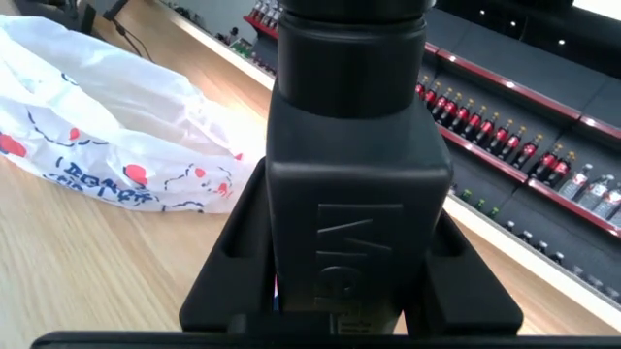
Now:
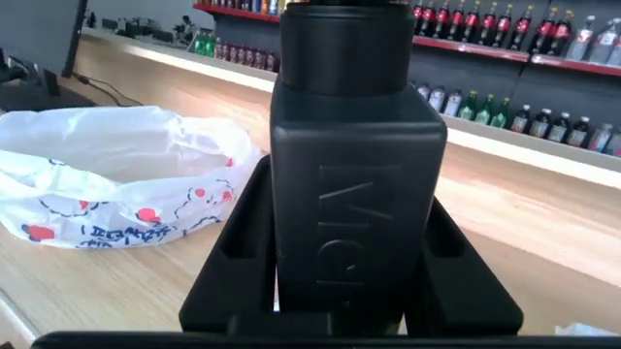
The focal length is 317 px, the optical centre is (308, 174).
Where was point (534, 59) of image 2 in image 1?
[529, 182]
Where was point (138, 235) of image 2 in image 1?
[115, 190]
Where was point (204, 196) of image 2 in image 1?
[202, 178]
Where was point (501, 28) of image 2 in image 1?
[509, 144]
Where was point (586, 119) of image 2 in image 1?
[561, 256]
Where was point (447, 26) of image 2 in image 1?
[464, 124]
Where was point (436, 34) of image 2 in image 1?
[451, 127]
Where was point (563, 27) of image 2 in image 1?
[563, 165]
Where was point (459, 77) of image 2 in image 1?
[459, 173]
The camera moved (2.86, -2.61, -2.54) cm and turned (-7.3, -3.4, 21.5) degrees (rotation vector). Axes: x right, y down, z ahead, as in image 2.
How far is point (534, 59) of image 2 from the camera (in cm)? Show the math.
Same point in image 1: (529, 182)
Lens distortion: small
With the camera's turn undone = (529, 182) rotated by (7.3, 3.4, -21.5) degrees = (542, 51)
Parallax in x = 542 − 534 = 8 px, too small to triangulate
Depth by eye ≈ 155.0 cm
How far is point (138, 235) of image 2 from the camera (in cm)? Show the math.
Same point in image 1: (115, 190)
Lens distortion: small
With the camera's turn undone = (115, 190) rotated by (7.3, 3.4, -21.5) degrees = (153, 214)
Parallax in y = 214 − 235 = -21 px
Pixels from centre = 214 − 174 = 40 px
Depth = (focal length × move down − pixels from centre × move ahead) ÷ parallax = (317 × (-2.61) − 40 × (-2.54)) ÷ (-21) = (-827.37 − (-101.6)) ÷ (-21) = -725.77 ÷ (-21) = 34.6 cm
